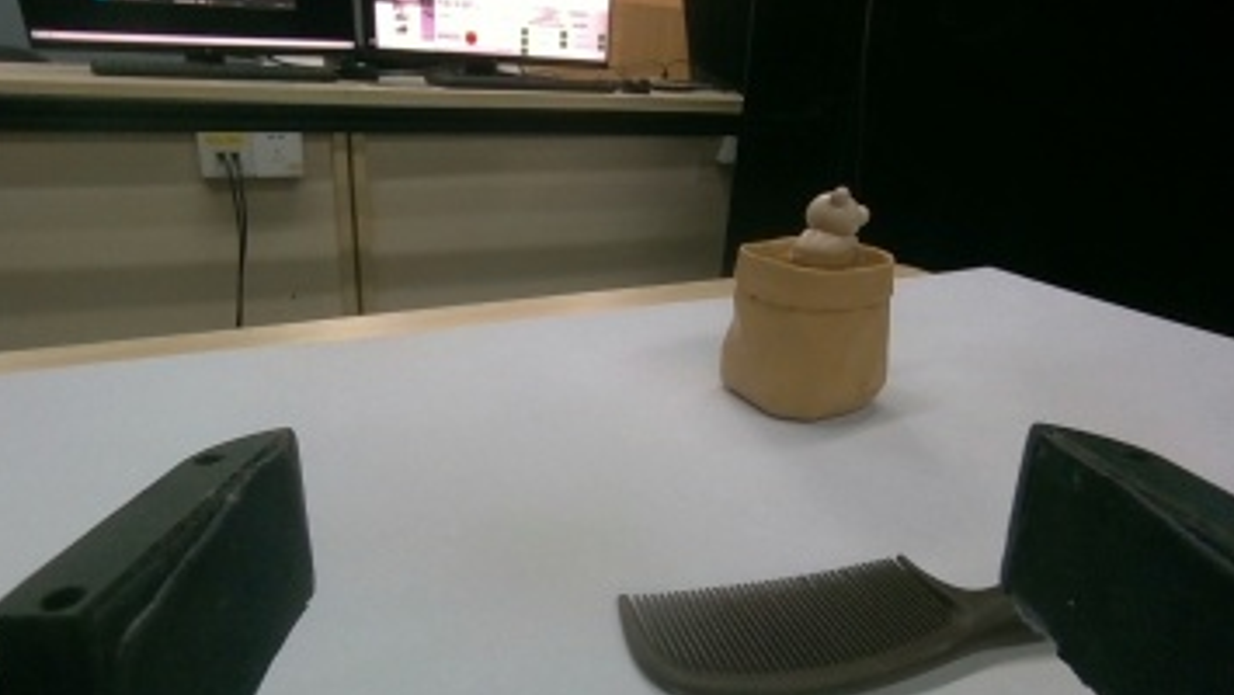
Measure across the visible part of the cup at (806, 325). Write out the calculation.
Real size: about 7.5 cm
Opposite edges: (797, 420), (812, 267)
Size in pixels = sqrt((812 - 797)^2 + (420 - 267)^2) = 154 px
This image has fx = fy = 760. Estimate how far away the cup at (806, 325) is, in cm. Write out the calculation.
Depth = focal length * real size / size in pixels = 760 * 7.5 / 154 = 37.0 cm
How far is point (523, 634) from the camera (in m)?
0.232
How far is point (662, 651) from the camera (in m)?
0.221
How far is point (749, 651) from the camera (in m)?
0.220
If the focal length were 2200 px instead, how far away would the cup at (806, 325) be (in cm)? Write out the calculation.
Depth = focal length * real size / size in pixels = 2200 * 7.5 / 154 = 107.1 cm
